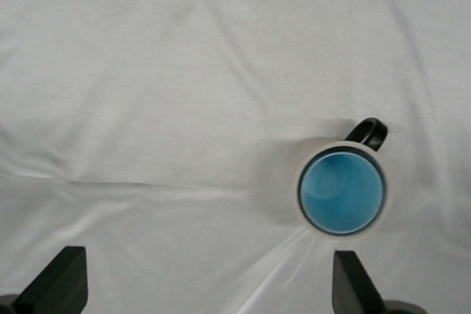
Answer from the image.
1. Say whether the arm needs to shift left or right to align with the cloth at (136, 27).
Left.
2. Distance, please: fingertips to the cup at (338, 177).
Roughly 31.2 cm.
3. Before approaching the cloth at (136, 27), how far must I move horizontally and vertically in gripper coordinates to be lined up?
10.2 cm to the left / 12.8 cm up.
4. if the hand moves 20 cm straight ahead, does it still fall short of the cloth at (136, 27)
Yes.
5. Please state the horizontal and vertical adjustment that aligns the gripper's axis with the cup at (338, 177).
11.9 cm to the right / 3.4 cm down.
